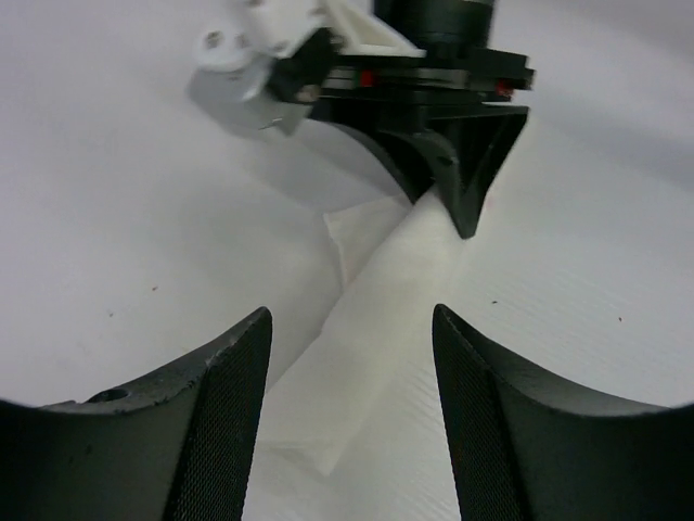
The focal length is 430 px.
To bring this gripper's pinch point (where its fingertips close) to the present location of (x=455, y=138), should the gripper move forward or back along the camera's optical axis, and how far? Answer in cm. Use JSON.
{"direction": "forward", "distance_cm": 4.9}

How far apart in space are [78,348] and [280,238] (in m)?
0.137

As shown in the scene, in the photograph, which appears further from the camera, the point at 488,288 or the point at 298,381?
the point at 488,288

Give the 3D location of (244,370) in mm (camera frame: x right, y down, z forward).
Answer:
(-29, 29, 114)

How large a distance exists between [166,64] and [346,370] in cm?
28.8

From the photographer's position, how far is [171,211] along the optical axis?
0.289 metres

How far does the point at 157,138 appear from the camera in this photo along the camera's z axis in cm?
31.5

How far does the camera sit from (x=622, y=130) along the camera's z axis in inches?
12.87

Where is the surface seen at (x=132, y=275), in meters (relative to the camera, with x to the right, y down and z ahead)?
(-0.140, 0.008, 0.269)

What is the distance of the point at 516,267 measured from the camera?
0.277 meters

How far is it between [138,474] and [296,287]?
0.685 feet

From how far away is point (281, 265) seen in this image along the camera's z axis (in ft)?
0.900

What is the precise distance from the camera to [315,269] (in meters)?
0.273

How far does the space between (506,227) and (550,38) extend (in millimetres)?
201

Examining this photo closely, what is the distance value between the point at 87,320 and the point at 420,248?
8.18 inches

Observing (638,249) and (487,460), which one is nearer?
(487,460)

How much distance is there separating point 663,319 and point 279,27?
0.913ft

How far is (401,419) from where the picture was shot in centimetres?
23.8

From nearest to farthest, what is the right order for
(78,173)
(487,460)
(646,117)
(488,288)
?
(487,460), (488,288), (78,173), (646,117)

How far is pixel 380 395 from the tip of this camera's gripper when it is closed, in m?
0.111

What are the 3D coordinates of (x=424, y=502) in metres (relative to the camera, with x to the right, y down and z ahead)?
(0.038, 0.126, 0.221)

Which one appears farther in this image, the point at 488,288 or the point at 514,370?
the point at 488,288

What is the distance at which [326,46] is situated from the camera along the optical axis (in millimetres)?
137

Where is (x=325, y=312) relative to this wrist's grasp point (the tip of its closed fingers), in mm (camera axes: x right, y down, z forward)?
(-15, 12, 113)

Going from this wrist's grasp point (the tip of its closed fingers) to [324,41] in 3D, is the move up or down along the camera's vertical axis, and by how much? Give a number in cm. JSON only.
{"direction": "up", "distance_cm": 9.0}

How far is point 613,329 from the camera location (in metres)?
0.261

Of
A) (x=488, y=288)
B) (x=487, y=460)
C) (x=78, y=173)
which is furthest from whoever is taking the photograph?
(x=78, y=173)
